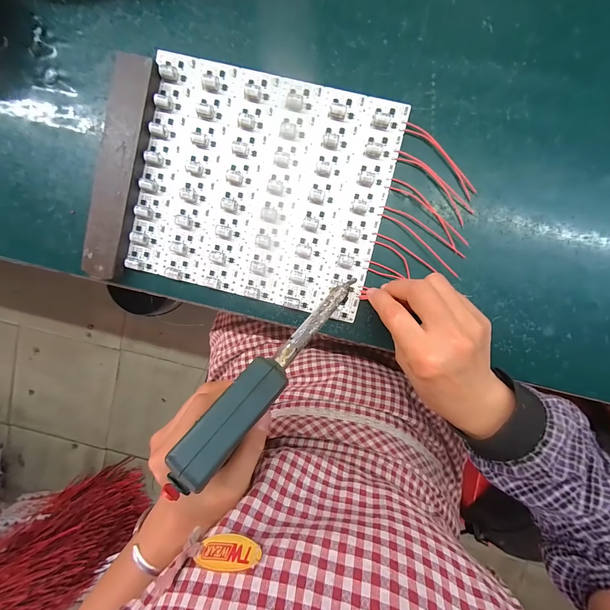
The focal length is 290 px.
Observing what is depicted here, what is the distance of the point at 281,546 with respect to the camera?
0.177m

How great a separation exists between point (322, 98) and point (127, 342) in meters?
1.078

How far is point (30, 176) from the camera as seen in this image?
0.936 feet

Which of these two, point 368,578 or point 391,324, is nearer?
point 368,578

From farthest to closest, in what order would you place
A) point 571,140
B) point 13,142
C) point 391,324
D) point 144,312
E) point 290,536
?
point 144,312, point 13,142, point 571,140, point 391,324, point 290,536

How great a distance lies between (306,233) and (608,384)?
1.039ft

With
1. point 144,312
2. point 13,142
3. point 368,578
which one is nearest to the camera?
point 368,578

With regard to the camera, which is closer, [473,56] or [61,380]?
[473,56]

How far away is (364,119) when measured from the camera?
26.5 cm

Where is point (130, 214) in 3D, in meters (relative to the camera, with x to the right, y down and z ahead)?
(-0.166, -0.086, 0.277)

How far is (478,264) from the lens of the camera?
0.886ft

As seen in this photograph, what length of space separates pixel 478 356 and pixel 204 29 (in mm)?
368

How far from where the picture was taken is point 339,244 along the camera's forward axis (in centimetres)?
27.7

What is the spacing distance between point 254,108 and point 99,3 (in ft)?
0.563

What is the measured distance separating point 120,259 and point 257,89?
0.202m

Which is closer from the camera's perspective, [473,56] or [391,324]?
[391,324]

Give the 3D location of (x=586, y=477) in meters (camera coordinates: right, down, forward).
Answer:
(0.221, 0.135, 0.228)

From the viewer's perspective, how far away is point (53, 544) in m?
0.950

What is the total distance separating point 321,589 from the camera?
6.25 inches

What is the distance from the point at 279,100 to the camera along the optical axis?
269 mm

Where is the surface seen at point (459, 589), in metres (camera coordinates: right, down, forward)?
(0.088, 0.162, 0.165)

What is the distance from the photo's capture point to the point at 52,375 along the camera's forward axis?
3.930 ft

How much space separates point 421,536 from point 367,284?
0.633 feet
